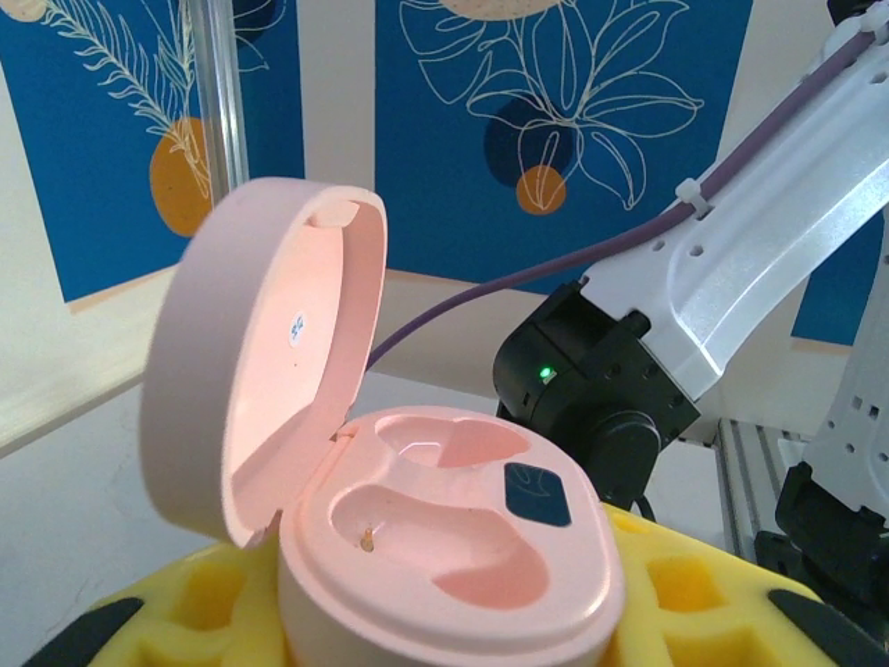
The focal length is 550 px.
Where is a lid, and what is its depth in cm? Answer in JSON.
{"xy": [272, 361], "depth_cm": 8.2}
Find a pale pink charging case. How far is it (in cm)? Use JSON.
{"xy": [449, 541], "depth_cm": 6.4}
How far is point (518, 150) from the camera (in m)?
0.668
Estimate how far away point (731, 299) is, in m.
0.219
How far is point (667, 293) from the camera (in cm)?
21.8
